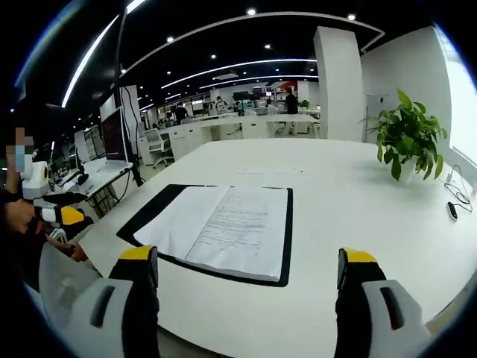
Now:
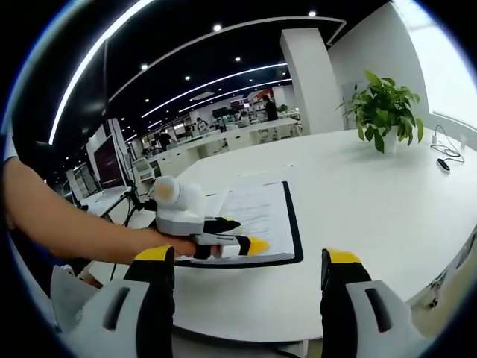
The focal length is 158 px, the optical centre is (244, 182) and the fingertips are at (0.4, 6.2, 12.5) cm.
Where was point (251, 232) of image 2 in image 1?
[241, 242]
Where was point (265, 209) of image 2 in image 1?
[263, 218]
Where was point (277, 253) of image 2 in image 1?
[262, 274]
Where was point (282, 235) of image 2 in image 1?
[272, 253]
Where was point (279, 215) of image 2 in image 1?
[274, 228]
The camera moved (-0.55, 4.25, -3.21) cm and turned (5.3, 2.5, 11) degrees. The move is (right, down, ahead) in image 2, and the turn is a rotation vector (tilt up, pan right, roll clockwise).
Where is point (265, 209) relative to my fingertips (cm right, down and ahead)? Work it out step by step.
Same point in image 1: (263, 218)
Lens distortion: small
With the camera's turn undone = (263, 218) rotated by (-5.3, -2.5, -11) degrees = (265, 230)
Shift in y = 230 - 209 = 21 px
Pixels from centre = 230 - 182 = 48 px
Depth = (focal length * move down - pixels from centre * move ahead) / shift = (158 * 4.25 - 48 * (-3.21)) / 21 = (671.5 - (-154.08)) / 21 = 825.58 / 21 = 39.3 cm
Right of the camera = (x - centre x) * depth / focal length = (265 - 244) * 39.3 / 158 = 5.2 cm
Down from the camera = (y - centre y) * depth / focal length = (209 - 182) * 39.3 / 158 = 6.7 cm
From the fingertips = (right, down, depth) - fingertips = (5.2, 6.7, 39.3) - (0.4, 6.2, 12.5) = (4.8, 0.5, 26.8) cm
If I closed now, would that point be between the fingertips? no
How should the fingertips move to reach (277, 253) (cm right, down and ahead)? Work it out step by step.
Same point in image 1: (262, 274)
Lens distortion: too large to triangulate
Estimated depth ~ 25.2 cm
Right of the camera ~ 5.7 cm
Down from the camera ~ 12.3 cm
From the fingertips = (right, down, depth) - fingertips = (5.7, 12.3, 25.2) - (0.4, 6.2, 12.5) = (5.3, 6.1, 12.7) cm
If I closed now, would that point be between the fingertips? no
